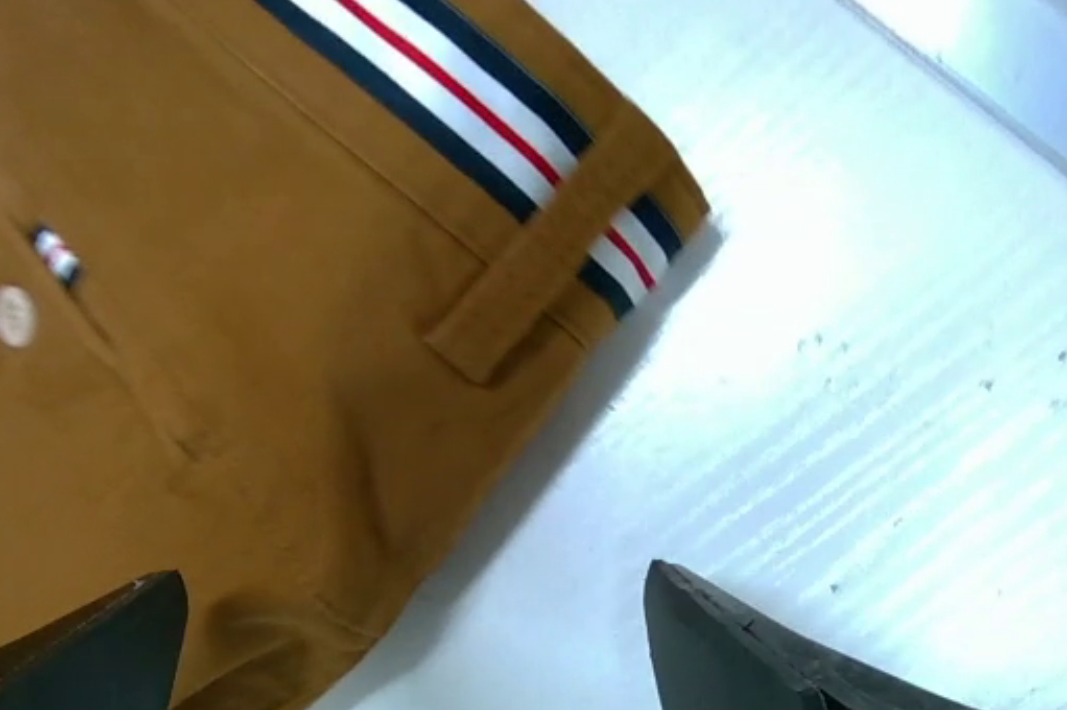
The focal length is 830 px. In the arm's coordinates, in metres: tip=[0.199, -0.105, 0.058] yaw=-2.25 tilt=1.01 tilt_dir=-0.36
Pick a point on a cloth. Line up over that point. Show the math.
Cloth: pixel (203, 274)
Where the gripper would land: (492, 574)
Error right in the picture ≈ -0.050 m
Error up in the picture ≈ 0.065 m
Picture right, in the arm's axes = (cos(yaw), sin(yaw)) = (cos(-2.25), sin(-2.25)) = (-0.628, -0.778)
Picture up, in the arm's axes = (-sin(yaw), cos(yaw)) = (0.778, -0.628)
Move = error right · picture right + error up · picture up = -0.050 · (-0.628, -0.778) + 0.065 · (0.778, -0.628) = (0.082, -0.002) m
Target = tip + move = (0.199, -0.105) + (0.082, -0.002) = (0.281, -0.107) m
Distance to move = √(0.082² + (-0.002)²) = 0.082 m
Already lined up (within 0.02 m)? 0.082 ≥ 0.02, so no
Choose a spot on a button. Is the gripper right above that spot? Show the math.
Button: pixel (13, 314)
Where the gripper would land: (492, 574)
Error right in the picture ≈ -0.109 m
Error up in the picture ≈ 0.064 m
Picture right, in the arm's axes = (cos(yaw), sin(yaw)) = (cos(-2.25), sin(-2.25)) = (-0.628, -0.778)
Picture up, in the arm's axes = (-sin(yaw), cos(yaw)) = (0.778, -0.628)
Move = error right · picture right + error up · picture up = -0.109 · (-0.628, -0.778) + 0.064 · (0.778, -0.628) = (0.118, 0.045) m
Target = tip + move = (0.199, -0.105) + (0.118, 0.045) = (0.317, -0.060) m
Distance to move = √(0.118² + 0.045²) = 0.126 m
Lined up (within 0.02 m)? 0.126 ≥ 0.02, so no
